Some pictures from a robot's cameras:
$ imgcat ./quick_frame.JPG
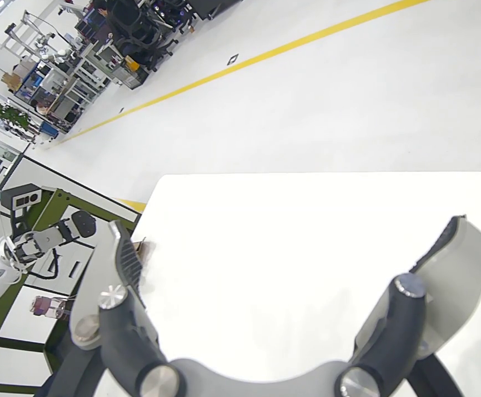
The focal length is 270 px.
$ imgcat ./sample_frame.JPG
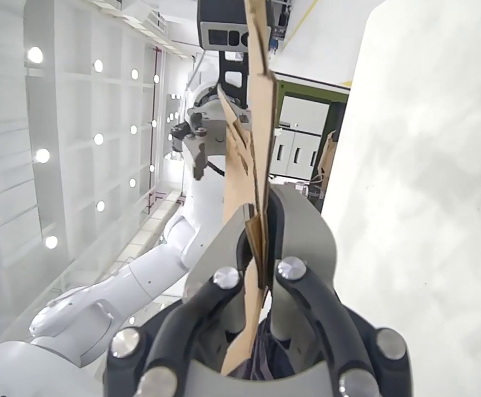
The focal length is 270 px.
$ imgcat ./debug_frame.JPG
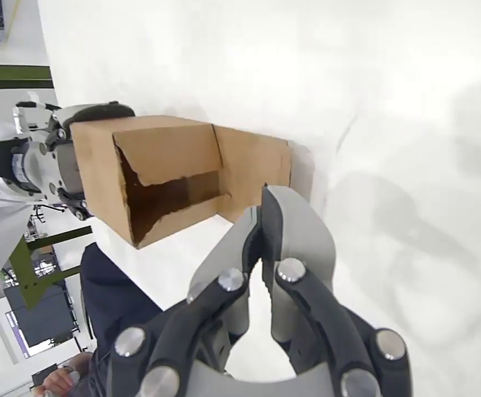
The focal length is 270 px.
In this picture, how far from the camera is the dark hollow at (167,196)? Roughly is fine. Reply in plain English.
Estimated at 0.2 metres.
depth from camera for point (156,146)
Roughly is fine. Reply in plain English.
It's roughly 0.2 metres from the lens.
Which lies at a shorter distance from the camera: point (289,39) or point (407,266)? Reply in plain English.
The closer one is point (407,266).
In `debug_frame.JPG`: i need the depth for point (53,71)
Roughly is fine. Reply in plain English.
0.5 metres, roughly.
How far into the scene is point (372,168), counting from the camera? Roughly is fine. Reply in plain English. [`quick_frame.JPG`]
Point (372,168) sits about 1.1 metres away.
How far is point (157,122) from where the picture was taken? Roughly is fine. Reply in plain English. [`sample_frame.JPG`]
7.6 metres or so.
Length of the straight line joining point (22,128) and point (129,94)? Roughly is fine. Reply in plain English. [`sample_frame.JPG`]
Around 2.8 metres.
